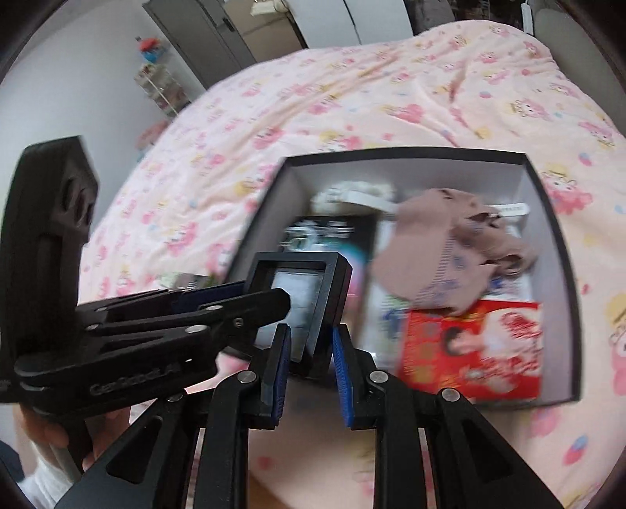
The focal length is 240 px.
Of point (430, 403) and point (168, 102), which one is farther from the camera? Point (168, 102).
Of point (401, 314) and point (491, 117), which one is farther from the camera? Point (491, 117).
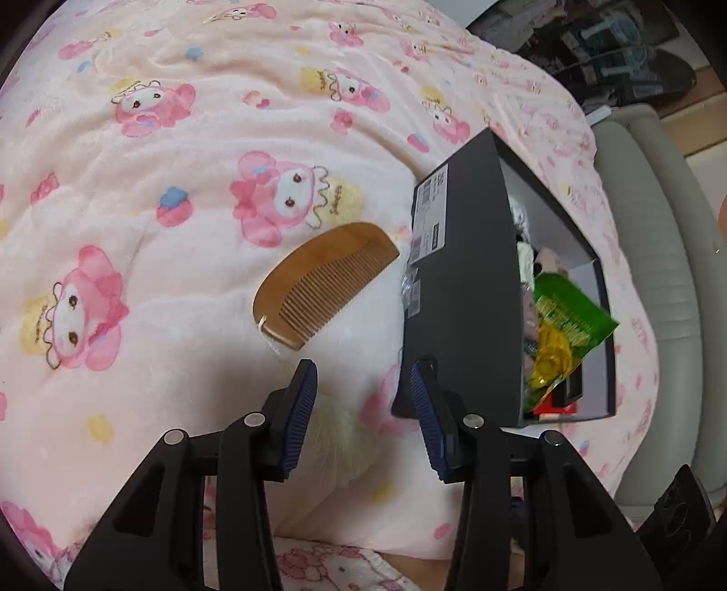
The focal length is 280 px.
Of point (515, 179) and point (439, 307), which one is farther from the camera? Point (515, 179).
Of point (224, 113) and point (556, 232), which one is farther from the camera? Point (556, 232).
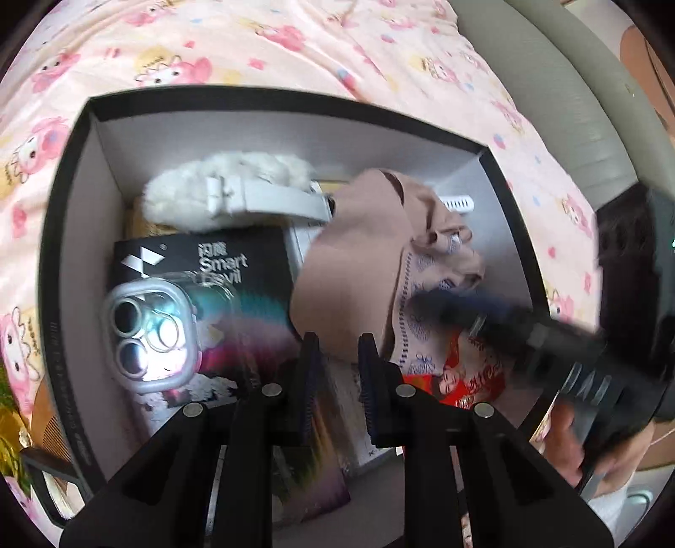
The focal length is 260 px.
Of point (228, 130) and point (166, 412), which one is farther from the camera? Point (228, 130).
